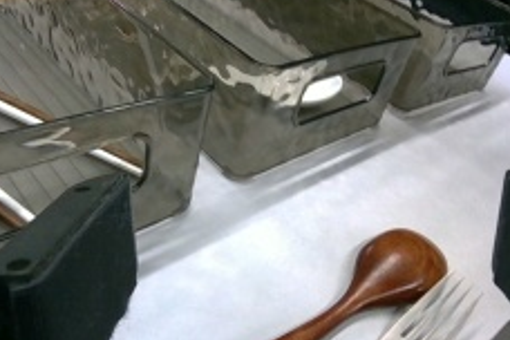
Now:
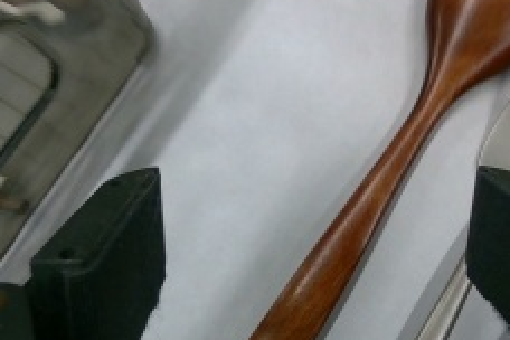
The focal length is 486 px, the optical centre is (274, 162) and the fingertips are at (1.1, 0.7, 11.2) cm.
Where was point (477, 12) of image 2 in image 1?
[389, 266]
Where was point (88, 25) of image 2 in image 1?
[154, 186]
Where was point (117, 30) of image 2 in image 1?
[166, 194]
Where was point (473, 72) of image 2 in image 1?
[378, 297]
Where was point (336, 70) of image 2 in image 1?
[293, 269]
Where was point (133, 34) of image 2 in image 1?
[174, 200]
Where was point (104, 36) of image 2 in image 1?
[158, 194]
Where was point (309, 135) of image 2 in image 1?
[264, 297]
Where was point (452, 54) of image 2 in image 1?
[368, 282]
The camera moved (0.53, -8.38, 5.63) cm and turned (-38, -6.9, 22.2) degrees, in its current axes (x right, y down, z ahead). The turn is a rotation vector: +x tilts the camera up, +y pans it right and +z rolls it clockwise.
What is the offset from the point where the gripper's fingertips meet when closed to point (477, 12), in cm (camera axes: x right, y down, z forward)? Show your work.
Same point in image 1: (389, 266)
Lens distortion: small
Without the rotation = (389, 266) rotated by (38, 6.9, -22.2) degrees = (438, -146)
Parallax in y = -146 - 12 = -158 px
Pixels from centre = -146 - 162 = -308 px
Depth = (focal length * move down - pixels from centre * move ahead) / parallax = (486 * (-8.38) - (-308) * 5.63) / (-158) = (-4072.68 - (-1734.04)) / (-158) = -2338.64 / (-158) = 14.8 cm
Right of the camera = (x - centre x) * depth / focal length = (477 - 274) * 14.8 / 486 = 6.2 cm
Down from the camera = (y - centre y) * depth / focal length = (12 - 162) * 14.8 / 486 = -4.6 cm
From the fingertips = (right, down, depth) - fingertips = (6.2, -4.6, 14.8) - (1.1, 0.7, 11.2) = (5.1, -5.3, 3.6) cm
If I closed now, would that point be between the fingertips? no
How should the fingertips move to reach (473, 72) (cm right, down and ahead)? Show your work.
Same point in image 1: (378, 297)
Lens distortion: small
Without the rotation = (378, 297) rotated by (38, 6.9, -22.2) degrees = (432, -103)
Parallax in y = -103 - 72 = -175 px
Pixels from centre = -103 - 162 = -265 px
Depth = (focal length * move down - pixels from centre * move ahead) / parallax = (486 * (-8.38) - (-265) * 5.63) / (-175) = (-4072.68 - (-1491.95)) / (-175) = -2580.73 / (-175) = 14.7 cm
Right of the camera = (x - centre x) * depth / focal length = (473 - 274) * 14.7 / 486 = 6.0 cm
Down from the camera = (y - centre y) * depth / focal length = (72 - 162) * 14.7 / 486 = -2.7 cm
From the fingertips = (right, down, depth) - fingertips = (6.0, -2.7, 14.7) - (1.1, 0.7, 11.2) = (4.9, -3.4, 3.5) cm
If I closed now, would that point be between the fingertips? no
